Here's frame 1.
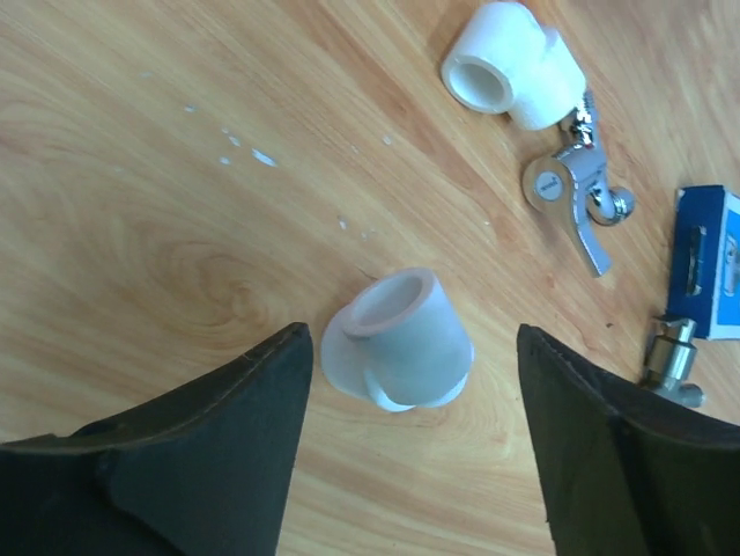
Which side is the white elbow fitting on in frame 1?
right

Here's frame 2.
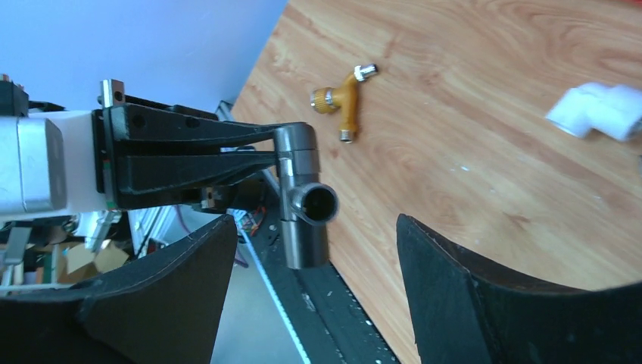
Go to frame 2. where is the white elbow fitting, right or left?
right

